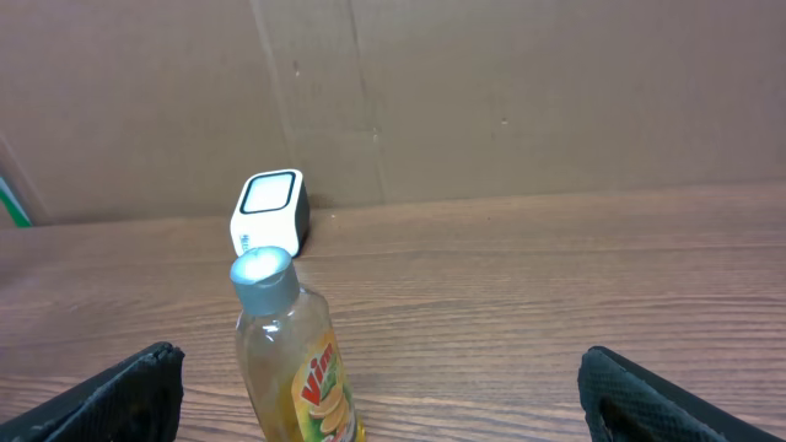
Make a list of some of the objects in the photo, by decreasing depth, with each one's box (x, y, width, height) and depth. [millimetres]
- white cube device: [230, 169, 79, 88]; 533 mm
- clear plastic bottle: [231, 247, 134, 195]; 213 mm

